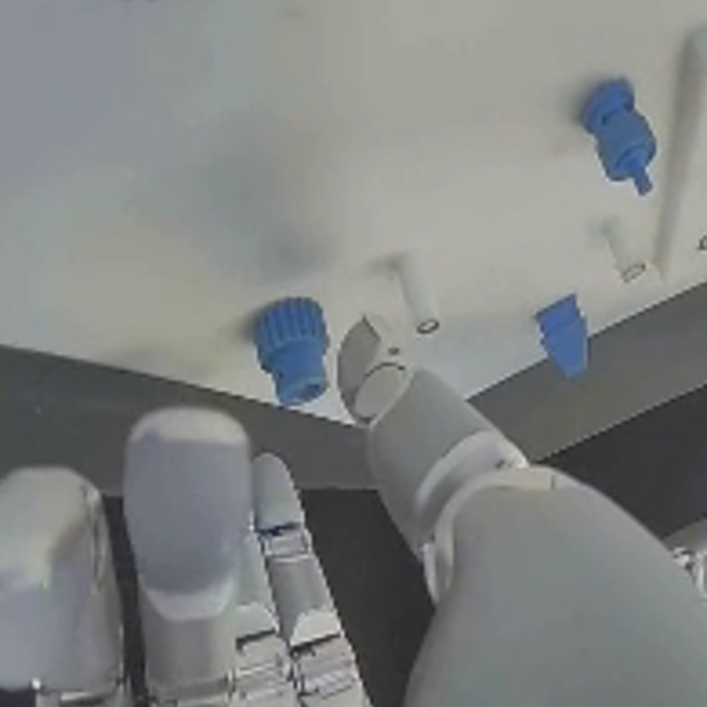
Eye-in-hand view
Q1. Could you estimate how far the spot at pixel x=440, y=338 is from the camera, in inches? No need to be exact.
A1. Estimated at 8 in.

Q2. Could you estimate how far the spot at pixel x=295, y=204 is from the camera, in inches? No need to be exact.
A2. Estimated at 5 in.

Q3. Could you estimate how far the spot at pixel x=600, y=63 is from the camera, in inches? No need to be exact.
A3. Estimated at 4 in.

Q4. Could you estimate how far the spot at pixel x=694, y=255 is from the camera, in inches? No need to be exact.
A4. Estimated at 7 in.

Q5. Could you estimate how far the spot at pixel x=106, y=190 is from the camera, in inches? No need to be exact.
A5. Estimated at 4 in.

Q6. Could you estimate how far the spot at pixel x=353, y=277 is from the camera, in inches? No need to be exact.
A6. Estimated at 6 in.

